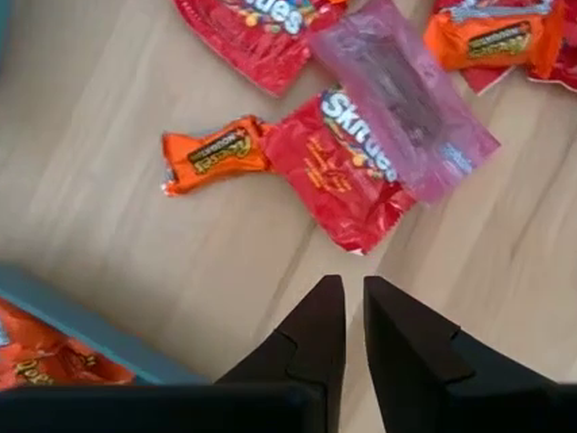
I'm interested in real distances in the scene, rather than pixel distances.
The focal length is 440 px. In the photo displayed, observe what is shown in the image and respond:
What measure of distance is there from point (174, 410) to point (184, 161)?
19.9cm

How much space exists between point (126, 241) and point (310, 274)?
10.3 centimetres

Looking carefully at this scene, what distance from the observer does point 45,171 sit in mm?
240

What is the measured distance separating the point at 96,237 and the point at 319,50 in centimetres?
15.6

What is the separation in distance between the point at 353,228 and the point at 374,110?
0.064 metres

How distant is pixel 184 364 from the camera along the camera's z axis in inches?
9.77

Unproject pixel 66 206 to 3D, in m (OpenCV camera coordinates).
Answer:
(-0.119, -0.005, 0.242)

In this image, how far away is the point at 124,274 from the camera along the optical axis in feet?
0.803

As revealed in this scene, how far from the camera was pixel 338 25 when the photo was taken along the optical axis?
236mm

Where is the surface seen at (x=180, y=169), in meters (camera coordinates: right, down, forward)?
(-0.054, -0.023, 0.225)

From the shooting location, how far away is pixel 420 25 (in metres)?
0.246

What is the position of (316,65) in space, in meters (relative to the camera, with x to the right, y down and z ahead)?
(0.016, -0.083, 0.242)

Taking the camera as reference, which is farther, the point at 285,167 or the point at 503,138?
the point at 503,138

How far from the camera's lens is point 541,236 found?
255 mm

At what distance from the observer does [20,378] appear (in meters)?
0.201

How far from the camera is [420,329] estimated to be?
7.4 centimetres

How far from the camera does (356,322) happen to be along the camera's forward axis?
250 millimetres

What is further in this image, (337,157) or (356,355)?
(356,355)

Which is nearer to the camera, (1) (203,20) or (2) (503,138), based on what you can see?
(1) (203,20)

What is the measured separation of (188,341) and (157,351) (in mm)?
18

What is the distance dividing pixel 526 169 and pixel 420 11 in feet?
0.364
